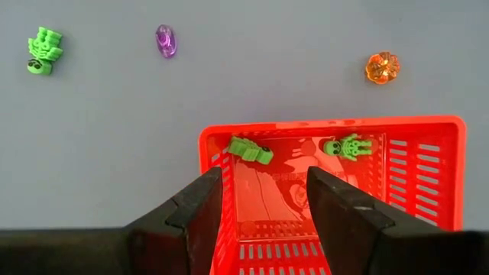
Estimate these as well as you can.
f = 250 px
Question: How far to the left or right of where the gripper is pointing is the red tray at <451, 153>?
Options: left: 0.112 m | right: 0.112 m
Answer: right: 0.112 m

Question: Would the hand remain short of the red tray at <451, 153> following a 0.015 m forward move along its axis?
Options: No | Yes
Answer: Yes

